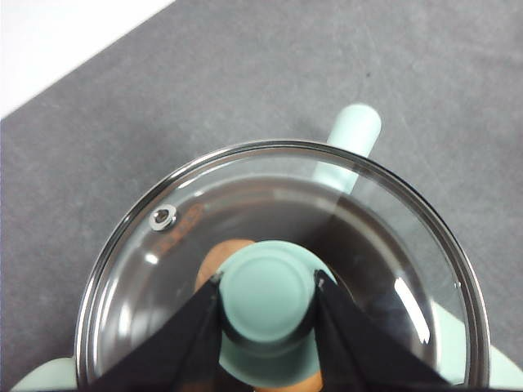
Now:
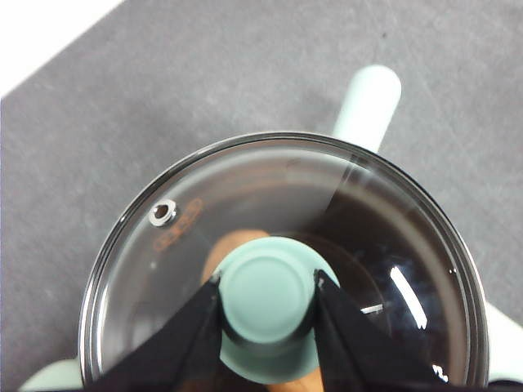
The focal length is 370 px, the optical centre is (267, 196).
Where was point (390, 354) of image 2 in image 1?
on the gripper
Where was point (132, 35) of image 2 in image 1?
[137, 63]
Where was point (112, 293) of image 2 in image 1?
[119, 286]
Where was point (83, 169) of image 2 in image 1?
[84, 183]
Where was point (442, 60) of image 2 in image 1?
[419, 99]
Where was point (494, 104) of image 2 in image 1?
[465, 140]
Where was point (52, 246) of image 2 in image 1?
[50, 254]
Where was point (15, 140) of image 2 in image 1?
[20, 154]
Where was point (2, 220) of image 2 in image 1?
[2, 228]
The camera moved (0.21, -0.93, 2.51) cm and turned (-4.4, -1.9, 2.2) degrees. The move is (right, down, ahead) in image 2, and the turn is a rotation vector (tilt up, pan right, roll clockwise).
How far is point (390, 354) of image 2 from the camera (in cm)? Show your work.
Match in image 1: it moves with the camera, so can't triangulate
Depth by eye ~ 7.5 cm
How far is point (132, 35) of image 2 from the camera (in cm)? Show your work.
Match in image 1: (137, 63)
Lens distortion: small
With the camera's turn undone = (137, 63) rotated by (4.4, 1.9, -2.2) degrees = (141, 37)
Shift in x = 141 - 132 = 9 px, too small to triangulate
Depth by eye ~ 43.2 cm
